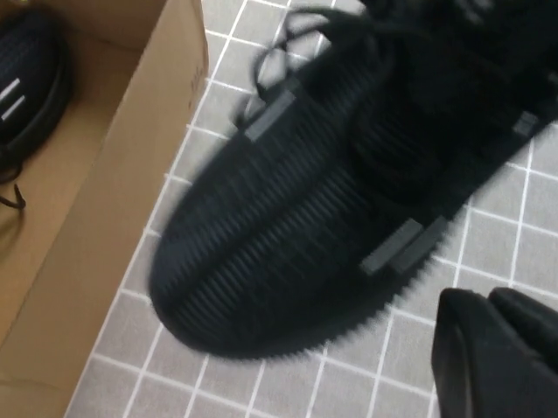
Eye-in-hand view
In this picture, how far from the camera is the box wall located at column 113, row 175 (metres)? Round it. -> 0.32 m.
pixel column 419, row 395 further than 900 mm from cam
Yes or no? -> No.
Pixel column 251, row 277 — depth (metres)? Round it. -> 0.18 m.
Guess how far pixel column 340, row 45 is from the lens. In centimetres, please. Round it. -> 19 cm.
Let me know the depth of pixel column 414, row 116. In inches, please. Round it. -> 7 in.
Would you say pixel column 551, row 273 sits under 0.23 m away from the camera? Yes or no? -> No.
